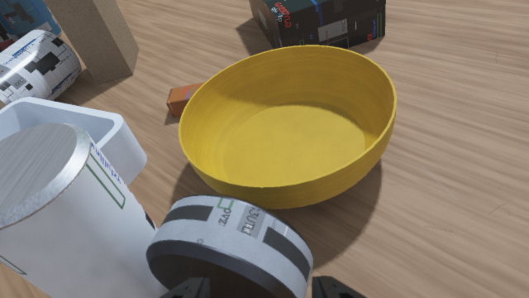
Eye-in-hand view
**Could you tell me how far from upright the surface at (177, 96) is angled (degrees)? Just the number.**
89

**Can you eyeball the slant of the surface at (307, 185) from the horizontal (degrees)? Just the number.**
90

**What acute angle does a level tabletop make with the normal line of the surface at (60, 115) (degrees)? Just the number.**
0

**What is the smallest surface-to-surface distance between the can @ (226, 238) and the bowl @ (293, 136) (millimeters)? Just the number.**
27

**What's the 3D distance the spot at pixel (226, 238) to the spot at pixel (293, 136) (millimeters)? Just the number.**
162

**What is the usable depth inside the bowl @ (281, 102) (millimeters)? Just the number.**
45

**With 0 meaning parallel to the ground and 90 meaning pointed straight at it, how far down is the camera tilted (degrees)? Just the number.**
43

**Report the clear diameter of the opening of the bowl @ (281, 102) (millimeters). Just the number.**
157

